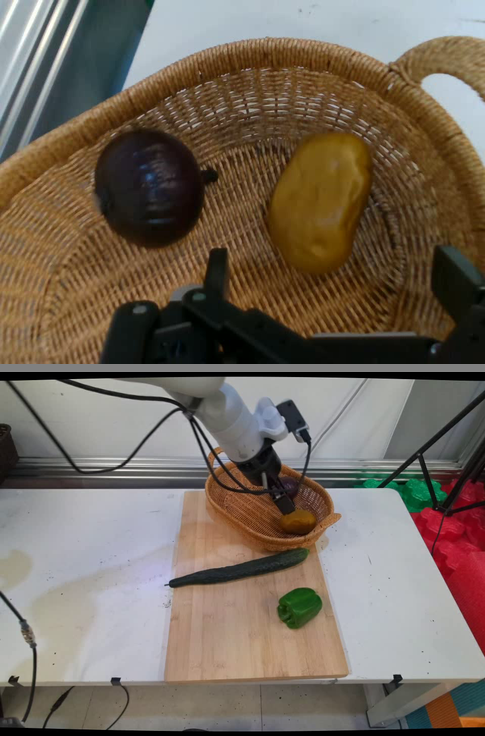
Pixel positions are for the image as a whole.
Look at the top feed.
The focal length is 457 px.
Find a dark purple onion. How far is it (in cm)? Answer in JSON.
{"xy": [150, 186], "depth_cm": 28.5}
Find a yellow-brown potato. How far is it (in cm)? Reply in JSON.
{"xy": [321, 201], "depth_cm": 27.9}
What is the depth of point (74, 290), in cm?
35.0
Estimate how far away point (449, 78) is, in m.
0.360
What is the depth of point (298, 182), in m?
0.287
